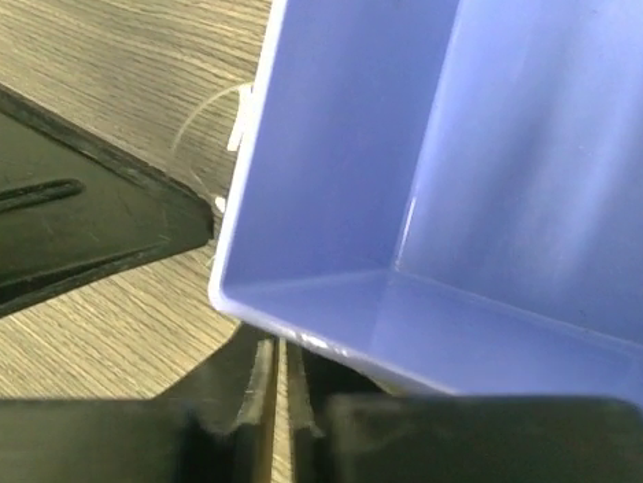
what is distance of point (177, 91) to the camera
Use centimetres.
approx. 17.1 cm
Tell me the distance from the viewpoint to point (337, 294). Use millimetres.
approx. 97 mm
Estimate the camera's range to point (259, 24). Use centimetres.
approx. 15.8 cm
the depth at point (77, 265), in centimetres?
approx. 12.8 cm
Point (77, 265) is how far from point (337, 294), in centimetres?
approx. 7.0 cm
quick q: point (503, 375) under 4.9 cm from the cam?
no
